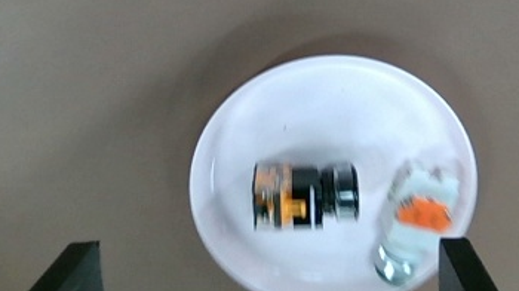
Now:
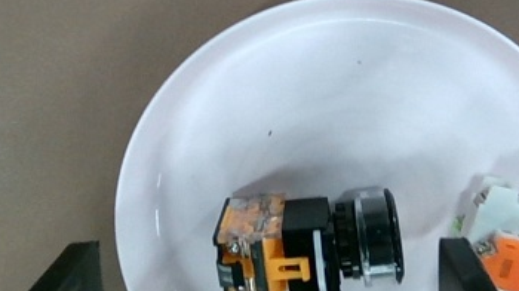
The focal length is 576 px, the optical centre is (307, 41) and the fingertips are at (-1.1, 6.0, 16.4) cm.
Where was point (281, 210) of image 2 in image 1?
[290, 174]
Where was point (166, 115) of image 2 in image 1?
[221, 117]
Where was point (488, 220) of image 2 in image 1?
[410, 187]
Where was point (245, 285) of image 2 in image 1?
[267, 217]
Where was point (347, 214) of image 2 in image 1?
[329, 179]
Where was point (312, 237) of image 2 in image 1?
[309, 192]
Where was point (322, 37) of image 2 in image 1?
[320, 76]
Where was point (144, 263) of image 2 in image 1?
[204, 200]
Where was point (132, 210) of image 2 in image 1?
[199, 170]
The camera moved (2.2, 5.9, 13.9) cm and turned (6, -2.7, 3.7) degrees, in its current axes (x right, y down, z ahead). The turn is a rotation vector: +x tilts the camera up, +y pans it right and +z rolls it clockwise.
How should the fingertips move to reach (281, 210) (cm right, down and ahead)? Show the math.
Match in image 1: (290, 174)
Lens distortion: small
Corrected for the turn = (290, 174) rotated by (-6, 2.7, -3.7) degrees = (328, 239)
Shift in x = 328 − 281 = 47 px
Pixels from centre = 328 − 307 = 21 px
Depth = (focal length × move right − pixels from centre × move ahead) ÷ shift = (576 × 2.2 − 21 × 13.9) ÷ 47 = (1267.2 − 291.9) ÷ 47 = 975.3 ÷ 47 = 20.8 cm
Right of the camera = (x − centre x) × depth ÷ focal length = (281 − 307) × 20.8 ÷ 576 = -0.9 cm
Down from the camera = (y − centre y) × depth ÷ focal length = (210 − 41) × 20.8 ÷ 576 = 6.1 cm
From the fingertips = (right, down, depth) − fingertips = (-0.9, 6.1, 20.8) − (-1.1, 6.0, 16.4) = (0.2, 0.1, 4.4) cm
Is that point where the fingertips would close? no
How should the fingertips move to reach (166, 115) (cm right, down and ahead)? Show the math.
Match in image 1: (221, 117)
Lens distortion: small
Corrected for the turn = (221, 117) rotated by (-6, 2.7, -3.7) degrees = (254, 183)
Shift in x = 254 − 166 = 88 px
Pixels from centre = 254 − 307 = -53 px
Depth = (focal length × move right − pixels from centre × move ahead) ÷ shift = (576 × 2.2 − (-53) × 13.9) ÷ 88 = (1267.2 − (-736.7)) ÷ 88 = 2003.9 ÷ 88 = 22.8 cm
Right of the camera = (x − centre x) × depth ÷ focal length = (166 − 307) × 22.8 ÷ 576 = -5.6 cm
Down from the camera = (y − centre y) × depth ÷ focal length = (115 − 41) × 22.8 ÷ 576 = 2.9 cm
From the fingertips = (right, down, depth) − fingertips = (-5.6, 2.9, 22.8) − (-1.1, 6.0, 16.4) = (-4.5, -3.1, 6.4) cm
Is that point where the fingertips would close? no
